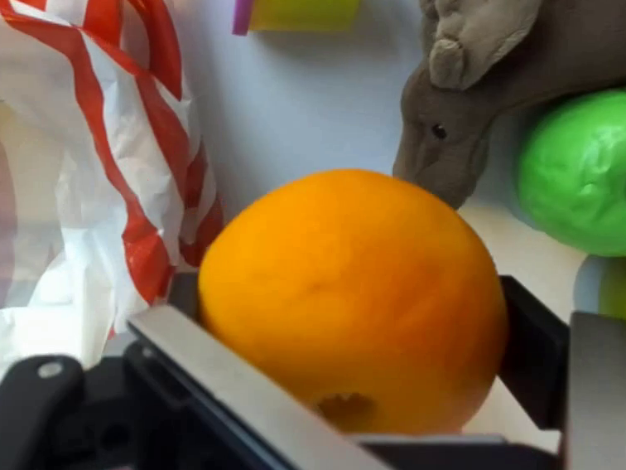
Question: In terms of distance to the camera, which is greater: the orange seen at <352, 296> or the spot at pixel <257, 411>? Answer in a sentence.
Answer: Out of the orange seen at <352, 296> and the spot at pixel <257, 411>, the one further from the camera is the orange seen at <352, 296>.

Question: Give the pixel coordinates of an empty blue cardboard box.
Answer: I can't spot any empty blue cardboard box.

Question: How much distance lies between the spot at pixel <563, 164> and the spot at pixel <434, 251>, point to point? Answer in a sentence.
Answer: The straight-line distance between the spot at pixel <563, 164> and the spot at pixel <434, 251> is 18.0 cm.

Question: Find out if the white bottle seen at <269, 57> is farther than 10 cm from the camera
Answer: I can't see the white bottle here.

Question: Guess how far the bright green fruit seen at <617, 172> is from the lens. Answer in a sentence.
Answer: The camera sees the bright green fruit seen at <617, 172> at a depth of 27.9 cm.

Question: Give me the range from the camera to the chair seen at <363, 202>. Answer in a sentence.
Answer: There isn't a chair in this view.

